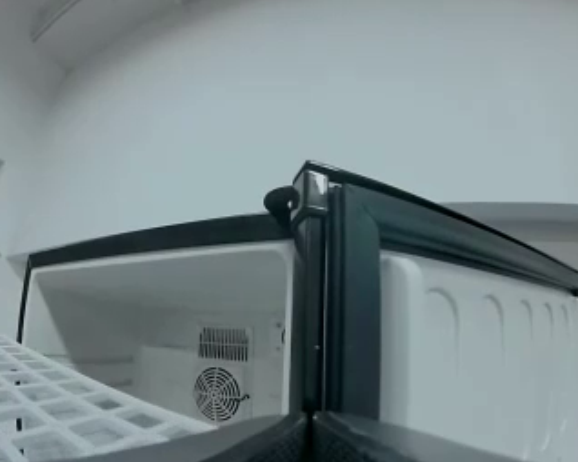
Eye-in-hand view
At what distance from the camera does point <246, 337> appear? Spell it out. thirty-eight centimetres
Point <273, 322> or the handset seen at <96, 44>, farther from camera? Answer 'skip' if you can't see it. skip
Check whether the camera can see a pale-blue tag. no
